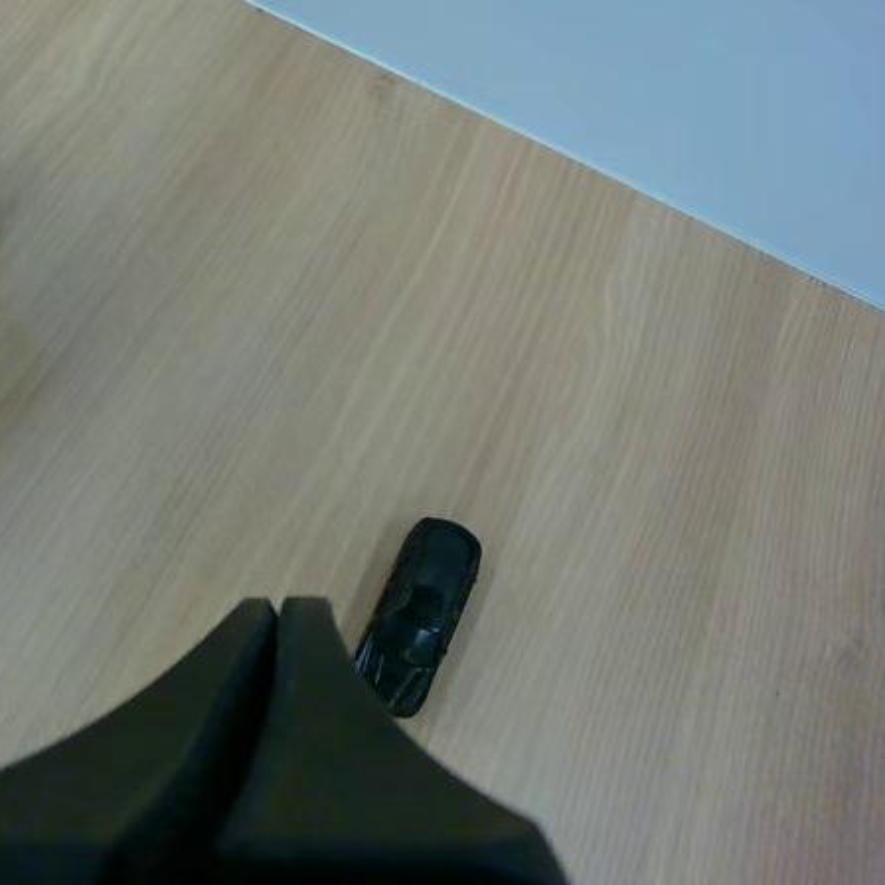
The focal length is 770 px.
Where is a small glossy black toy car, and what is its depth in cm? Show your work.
Location: (415, 617)
Edges: (379, 599), (453, 632)
Span in the image = sqrt((453 - 379)^2 + (632 - 599)^2) = 81 px
Physical span ≈ 2.7 cm
Distance = focal length * physical span / span in the image = 770 * 2.7 / 81 = 25.7 cm
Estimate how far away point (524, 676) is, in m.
0.28
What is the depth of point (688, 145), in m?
0.33
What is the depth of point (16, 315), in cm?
29.2
